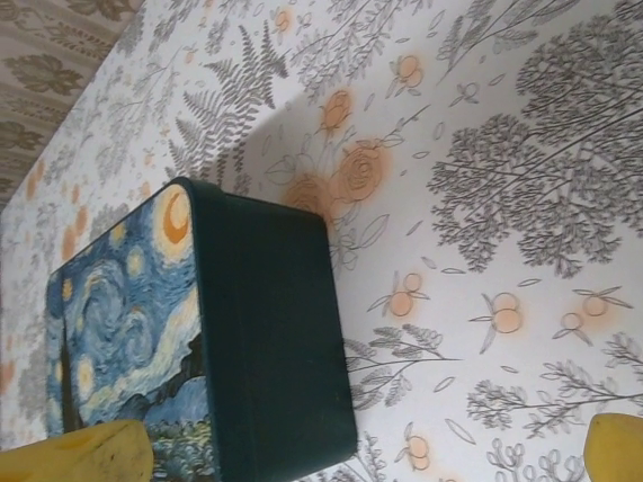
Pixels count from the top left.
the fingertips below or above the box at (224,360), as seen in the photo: below
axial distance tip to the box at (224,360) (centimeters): 6.0
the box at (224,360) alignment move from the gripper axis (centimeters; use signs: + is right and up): (-5.0, -2.4)
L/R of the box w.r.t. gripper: left
